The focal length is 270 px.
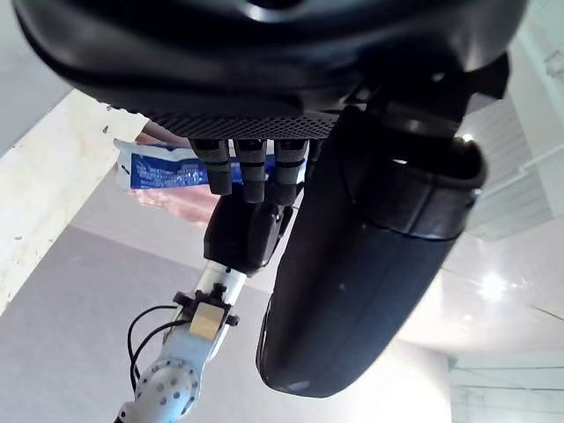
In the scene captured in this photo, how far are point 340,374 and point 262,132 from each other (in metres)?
0.08

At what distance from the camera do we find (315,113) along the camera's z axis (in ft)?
0.20

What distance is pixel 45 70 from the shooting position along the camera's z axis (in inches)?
12.07

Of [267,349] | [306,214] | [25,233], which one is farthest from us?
[25,233]

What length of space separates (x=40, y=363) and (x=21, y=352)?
0.10m

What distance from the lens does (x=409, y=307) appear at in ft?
0.23

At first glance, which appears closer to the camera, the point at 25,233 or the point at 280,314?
the point at 280,314

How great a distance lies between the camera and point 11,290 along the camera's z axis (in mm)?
317

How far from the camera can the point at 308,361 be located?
0.08 metres

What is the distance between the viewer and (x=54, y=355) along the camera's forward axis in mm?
1217

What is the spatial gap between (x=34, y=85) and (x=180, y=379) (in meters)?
0.39

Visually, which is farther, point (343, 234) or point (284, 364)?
point (284, 364)

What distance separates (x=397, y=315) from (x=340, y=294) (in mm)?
17

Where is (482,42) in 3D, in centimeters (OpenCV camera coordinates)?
(3.0, -2.9, 4.4)

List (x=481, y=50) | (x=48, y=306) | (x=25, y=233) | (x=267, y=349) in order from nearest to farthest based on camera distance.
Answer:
1. (x=481, y=50)
2. (x=267, y=349)
3. (x=25, y=233)
4. (x=48, y=306)

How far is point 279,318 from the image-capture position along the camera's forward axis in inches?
3.29

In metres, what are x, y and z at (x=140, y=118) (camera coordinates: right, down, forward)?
(-0.274, -0.180, 0.473)

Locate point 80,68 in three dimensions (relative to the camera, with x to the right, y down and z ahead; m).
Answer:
(-0.038, -0.027, 0.047)

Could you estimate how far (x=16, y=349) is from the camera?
1188mm

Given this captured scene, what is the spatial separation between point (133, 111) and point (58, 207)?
1.324ft

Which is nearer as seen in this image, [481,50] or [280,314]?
[481,50]

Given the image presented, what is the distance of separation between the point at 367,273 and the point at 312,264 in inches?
0.54

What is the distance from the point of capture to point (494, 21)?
43 millimetres
